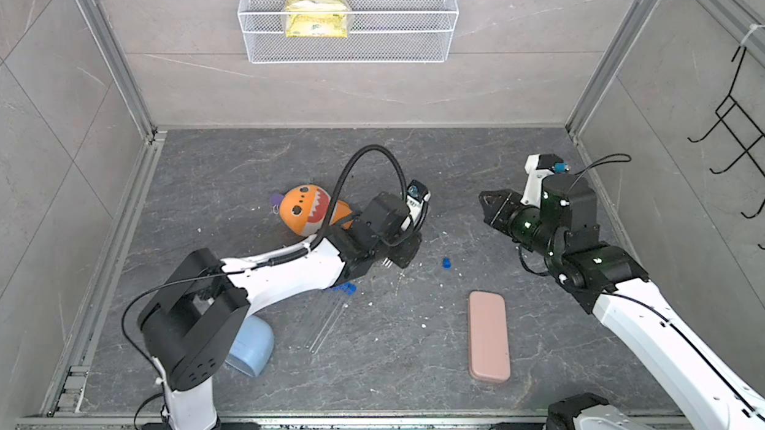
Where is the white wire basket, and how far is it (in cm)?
(384, 29), 95.8 cm
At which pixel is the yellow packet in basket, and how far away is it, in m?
(324, 19), 0.882 m
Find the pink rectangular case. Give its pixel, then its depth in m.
(488, 362), 0.821 m
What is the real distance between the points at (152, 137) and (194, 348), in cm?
91.6
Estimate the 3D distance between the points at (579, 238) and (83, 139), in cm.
97.4
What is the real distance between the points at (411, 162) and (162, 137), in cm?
68.3
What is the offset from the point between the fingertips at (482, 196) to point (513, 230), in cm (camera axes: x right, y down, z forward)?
1.2, 4.5, -11.2
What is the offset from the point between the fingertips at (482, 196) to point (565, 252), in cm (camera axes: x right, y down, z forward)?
4.2, 6.0, -21.1
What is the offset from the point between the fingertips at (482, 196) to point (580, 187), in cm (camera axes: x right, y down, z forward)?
6.0, -2.6, -21.5
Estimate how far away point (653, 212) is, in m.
0.981
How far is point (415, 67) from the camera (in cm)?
111.3
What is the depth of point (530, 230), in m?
0.660
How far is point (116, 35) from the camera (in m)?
1.050
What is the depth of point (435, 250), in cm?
99.8
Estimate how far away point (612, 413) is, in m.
0.619
